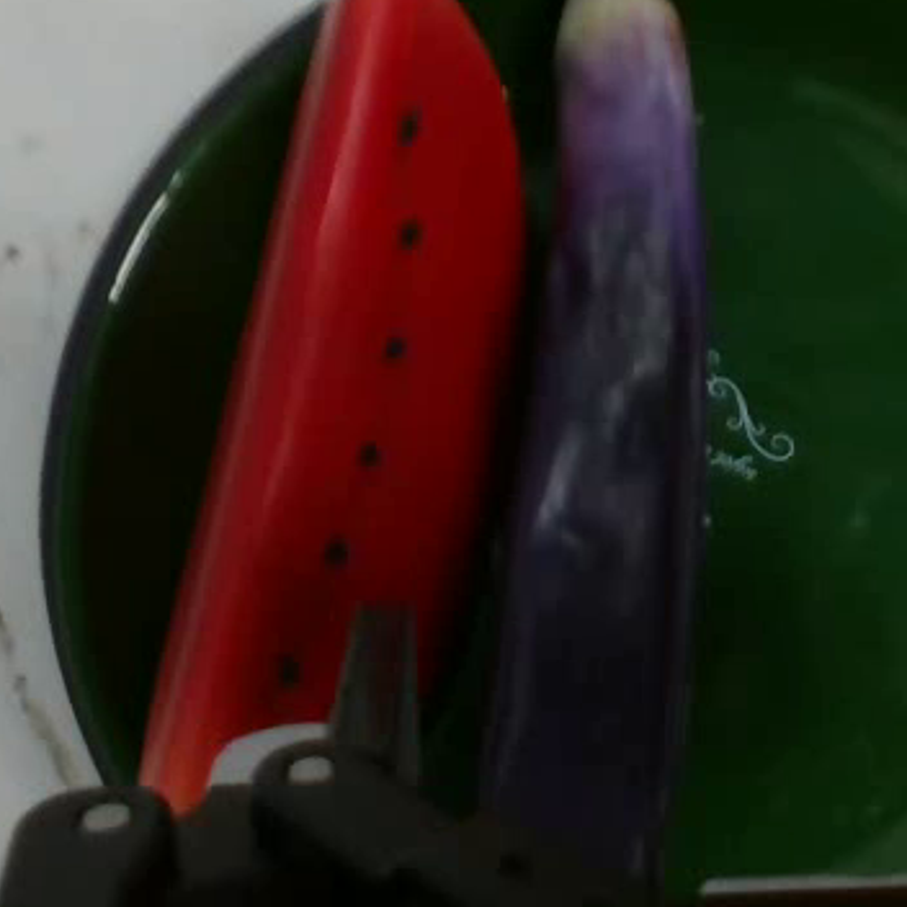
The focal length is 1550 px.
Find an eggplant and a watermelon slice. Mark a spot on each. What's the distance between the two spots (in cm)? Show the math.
Eggplant: at (609, 408), depth ≈ 25.9 cm
Watermelon slice: at (359, 392), depth ≈ 25.0 cm
Offset across the image ≈ 4.1 cm
Depth offset = 25.9 − 25.0 = 0.9 cm
Distance = √(offset across the image² + depth offset²) = √(4.1² + 0.9²) = 4.2 cm
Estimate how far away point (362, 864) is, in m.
0.120
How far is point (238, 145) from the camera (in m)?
0.292
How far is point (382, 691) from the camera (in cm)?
15.8
